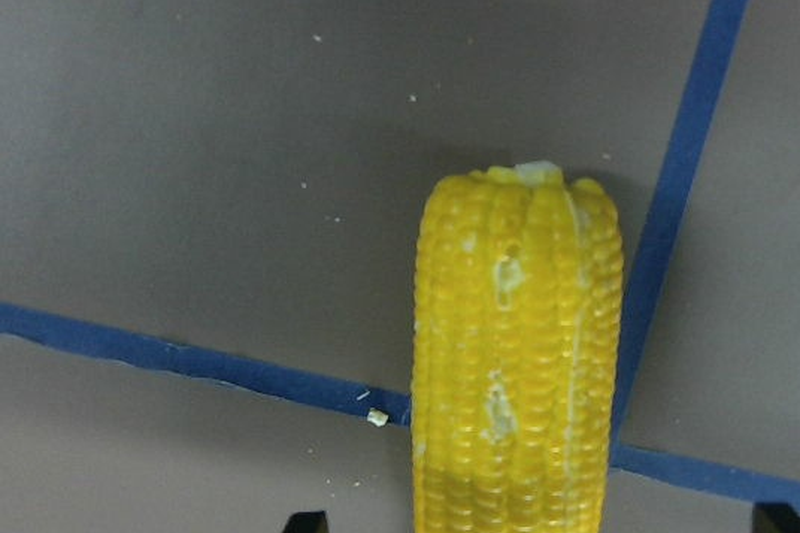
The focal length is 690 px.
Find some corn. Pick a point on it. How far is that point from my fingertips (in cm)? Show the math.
Where the fingertips would meet: pixel (535, 522), depth ~ 16.0 cm
Corn: pixel (518, 248), depth ~ 15.2 cm
Forward = object depth - fingertip depth = 15.2 - 16.0 = -0.8 cm
Right of the fingertips ~ -0.4 cm
Down from the fingertips ~ -6.3 cm
Total distance = sqrt(forward**2 + right**2 + down**2) = sqrt((-0.8)**2 + (-0.4)**2 + (-6.3)**2) = 6.4 cm
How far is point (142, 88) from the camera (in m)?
0.189
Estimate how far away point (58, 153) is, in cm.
19.1
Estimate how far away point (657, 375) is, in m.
0.207
